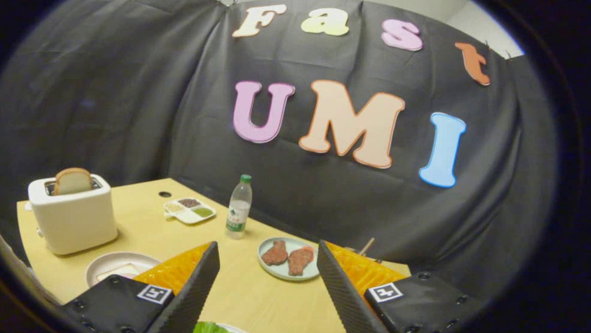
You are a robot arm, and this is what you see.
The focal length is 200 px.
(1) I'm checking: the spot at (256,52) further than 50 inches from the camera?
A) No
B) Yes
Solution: A) No
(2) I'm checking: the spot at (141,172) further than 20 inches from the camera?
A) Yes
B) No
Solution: A) Yes
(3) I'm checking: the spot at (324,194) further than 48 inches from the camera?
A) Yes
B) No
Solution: B) No
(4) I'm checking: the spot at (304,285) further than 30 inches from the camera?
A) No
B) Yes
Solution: A) No
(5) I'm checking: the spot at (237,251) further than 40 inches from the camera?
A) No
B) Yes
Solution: A) No
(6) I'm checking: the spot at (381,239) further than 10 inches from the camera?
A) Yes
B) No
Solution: A) Yes
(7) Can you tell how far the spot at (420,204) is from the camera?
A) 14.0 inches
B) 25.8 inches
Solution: B) 25.8 inches
